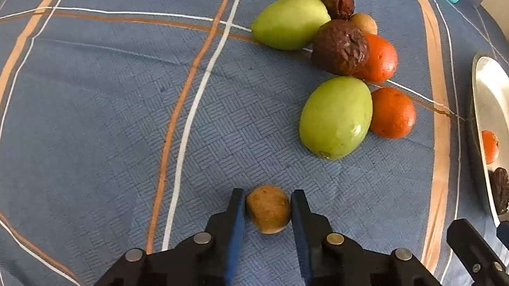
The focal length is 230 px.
**Which side of the small brown kiwi-like fruit at pixel 268,204, left or right as the camera sees it, would you poke so that it slides closer to the small tan fruit at pixel 365,22?**
left

**If a robot sorting these two by position mixed up its rule and ordered them right-to-left instead of left-to-right, which comes first, the small brown kiwi-like fruit at pixel 268,204 or the tangerine at pixel 394,113?**
the tangerine

**Sweeping sideways from the photo's centre, which direction gets you to the small tan fruit at pixel 365,22 before you hit the edge, left or right?**
right

